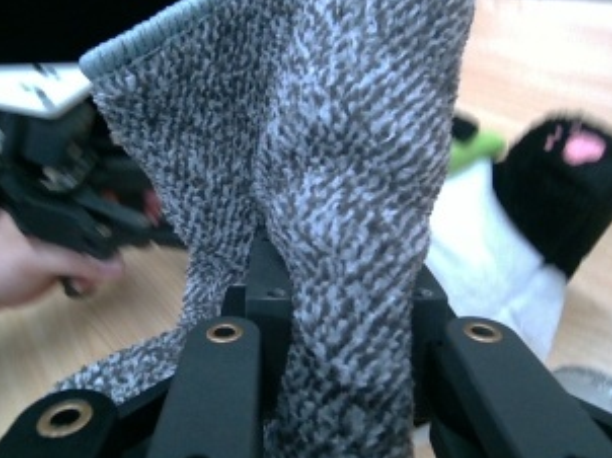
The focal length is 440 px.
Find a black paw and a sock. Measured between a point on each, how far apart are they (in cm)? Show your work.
Black paw: pixel (572, 181), depth: about 16.7 cm
Sock: pixel (319, 124), depth: about 7.6 cm
Difference across the image: about 10.3 cm
Depth difference = 16.7 - 7.6 = 9.1 cm
Total distance = sqrt(difference across the image^2 + depth difference^2) = sqrt(10.3^2 + 9.1^2) = 13.7 cm
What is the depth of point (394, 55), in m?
0.074
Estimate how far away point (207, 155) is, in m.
0.100
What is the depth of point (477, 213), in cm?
18.1
